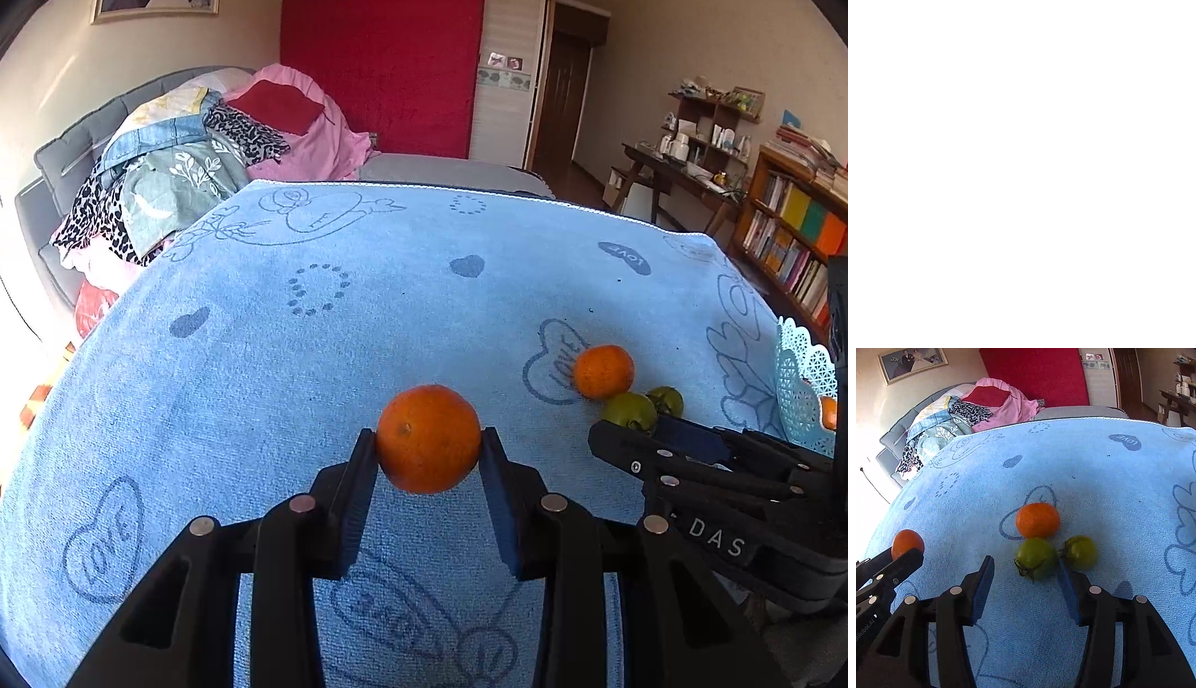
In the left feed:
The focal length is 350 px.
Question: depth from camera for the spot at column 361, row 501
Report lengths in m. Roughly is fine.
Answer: 0.09

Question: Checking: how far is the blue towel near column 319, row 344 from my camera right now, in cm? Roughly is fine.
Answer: 22

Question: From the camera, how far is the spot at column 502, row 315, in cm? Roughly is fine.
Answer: 26

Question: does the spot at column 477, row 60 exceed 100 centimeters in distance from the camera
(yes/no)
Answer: Yes

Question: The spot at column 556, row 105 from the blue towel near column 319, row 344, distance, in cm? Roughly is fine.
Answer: 567

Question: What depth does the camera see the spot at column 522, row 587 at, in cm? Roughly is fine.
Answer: 12

